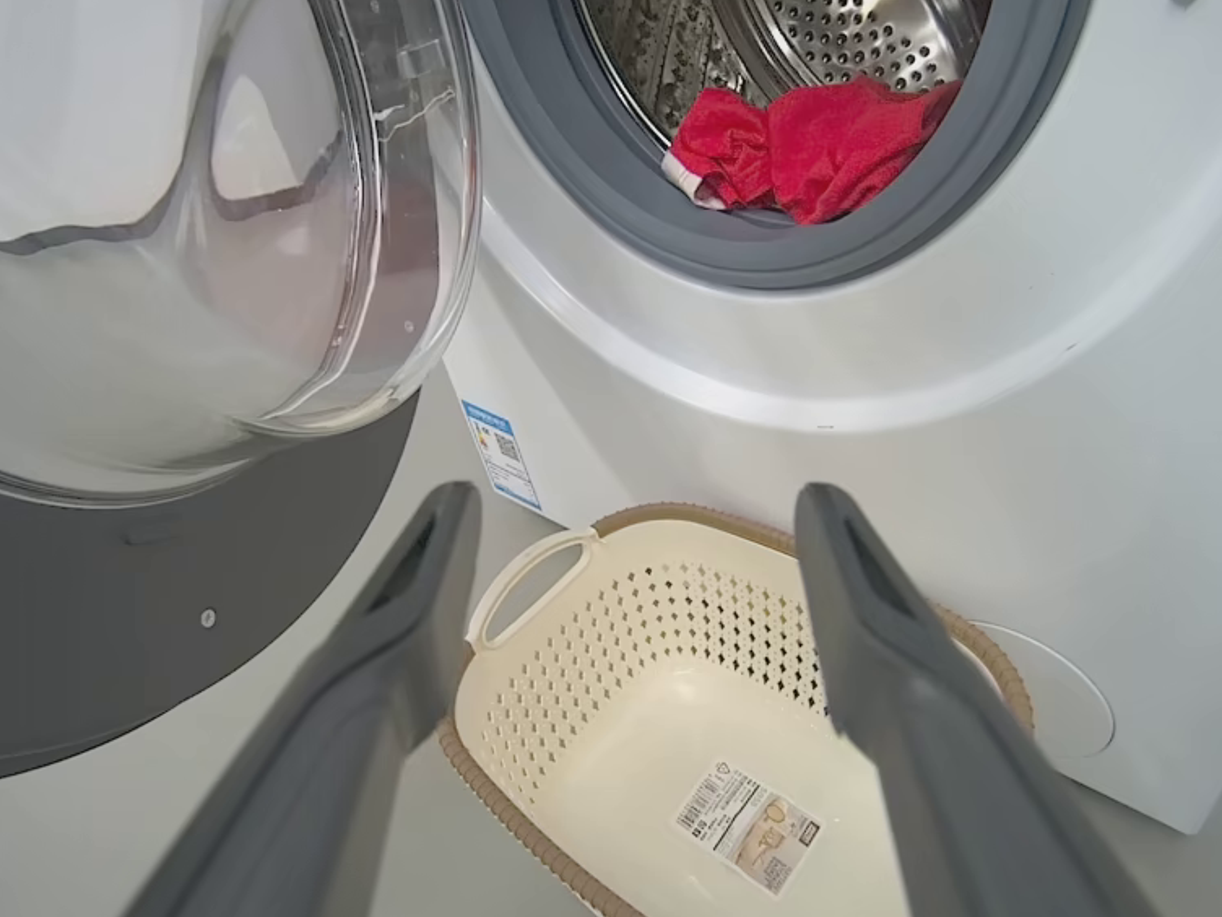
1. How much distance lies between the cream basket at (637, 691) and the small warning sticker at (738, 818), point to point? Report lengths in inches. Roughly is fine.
Somewhere around 5 inches.
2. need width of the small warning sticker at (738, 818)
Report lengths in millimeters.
It measures about 54 millimeters.
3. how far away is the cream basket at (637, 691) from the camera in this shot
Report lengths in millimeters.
The camera is 609 millimeters from the cream basket at (637, 691).
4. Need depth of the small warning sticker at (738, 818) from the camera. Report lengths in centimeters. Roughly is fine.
I'd estimate 52 centimeters.
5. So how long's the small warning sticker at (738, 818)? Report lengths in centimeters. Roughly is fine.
Approximately 8 centimeters.
